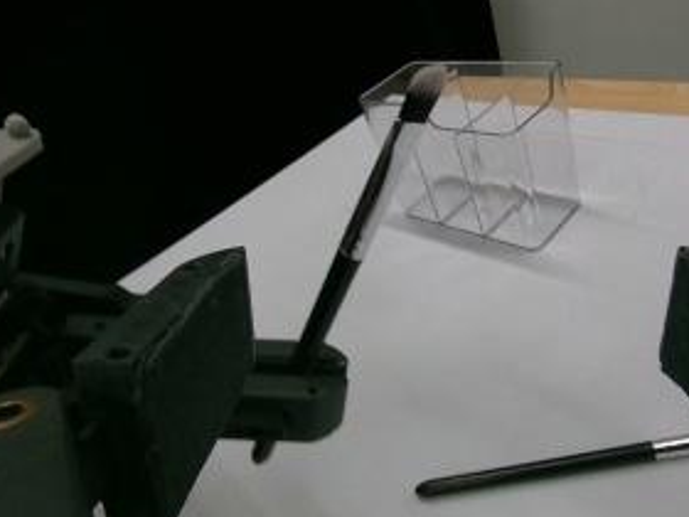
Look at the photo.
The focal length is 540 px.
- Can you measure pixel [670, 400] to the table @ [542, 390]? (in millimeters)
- 57 mm
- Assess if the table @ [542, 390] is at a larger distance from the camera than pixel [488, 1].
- No
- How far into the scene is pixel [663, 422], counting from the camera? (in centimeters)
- 21.6 cm
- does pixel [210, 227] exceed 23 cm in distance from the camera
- Yes
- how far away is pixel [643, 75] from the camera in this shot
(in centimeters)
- 138.1 cm
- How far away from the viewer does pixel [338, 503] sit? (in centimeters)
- 25.3 cm
